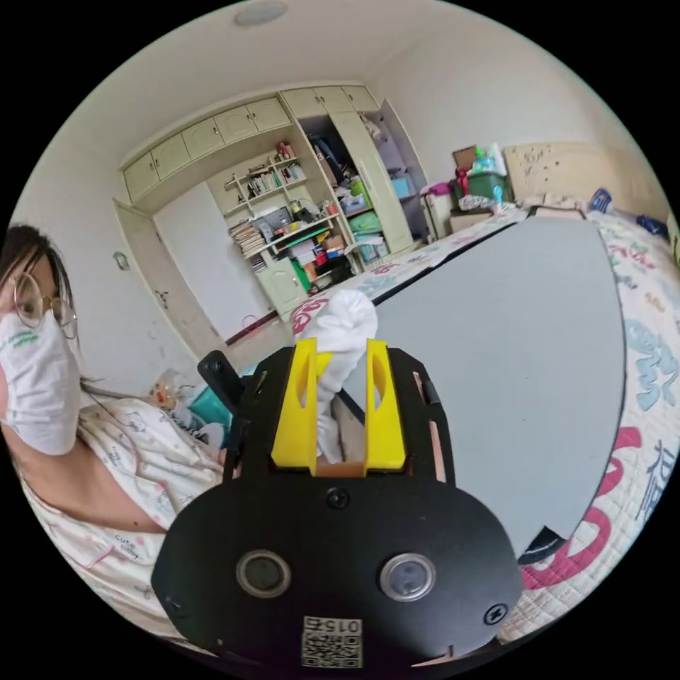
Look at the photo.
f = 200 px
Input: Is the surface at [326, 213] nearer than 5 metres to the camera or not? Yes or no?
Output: Yes
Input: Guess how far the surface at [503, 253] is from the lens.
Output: I'd say 0.53 metres.
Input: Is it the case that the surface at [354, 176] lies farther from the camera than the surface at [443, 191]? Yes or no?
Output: Yes
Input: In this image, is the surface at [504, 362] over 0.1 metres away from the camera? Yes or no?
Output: Yes
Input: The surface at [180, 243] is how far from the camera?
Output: I'd say 2.72 metres.
